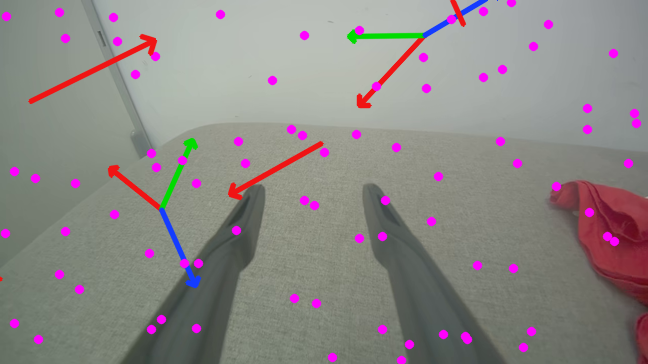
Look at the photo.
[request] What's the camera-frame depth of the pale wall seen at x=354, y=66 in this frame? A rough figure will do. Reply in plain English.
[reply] Measured from the camera, the pale wall seen at x=354, y=66 is 58 cm away.
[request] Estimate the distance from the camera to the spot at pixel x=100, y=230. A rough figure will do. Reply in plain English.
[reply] Along the camera's viewing axis, the spot at pixel x=100, y=230 is 26 cm out.
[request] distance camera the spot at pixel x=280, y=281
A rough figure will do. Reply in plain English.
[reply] The camera is separated from the spot at pixel x=280, y=281 by 20 cm.
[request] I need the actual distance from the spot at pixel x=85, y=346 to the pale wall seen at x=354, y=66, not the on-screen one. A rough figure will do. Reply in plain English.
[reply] A string stretched from the spot at pixel x=85, y=346 to the pale wall seen at x=354, y=66 would measure 61 cm.
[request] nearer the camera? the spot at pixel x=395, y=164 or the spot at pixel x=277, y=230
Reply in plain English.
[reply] Comparing the spot at pixel x=395, y=164 and the spot at pixel x=277, y=230, the smaller distance from the camera belongs to the spot at pixel x=277, y=230.
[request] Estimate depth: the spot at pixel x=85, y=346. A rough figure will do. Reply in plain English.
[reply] The camera is separated from the spot at pixel x=85, y=346 by 17 cm.
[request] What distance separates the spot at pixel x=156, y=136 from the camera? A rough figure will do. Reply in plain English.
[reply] Along the camera's viewing axis, the spot at pixel x=156, y=136 is 83 cm out.
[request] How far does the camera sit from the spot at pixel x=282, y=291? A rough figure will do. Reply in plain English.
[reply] The camera is separated from the spot at pixel x=282, y=291 by 19 cm.
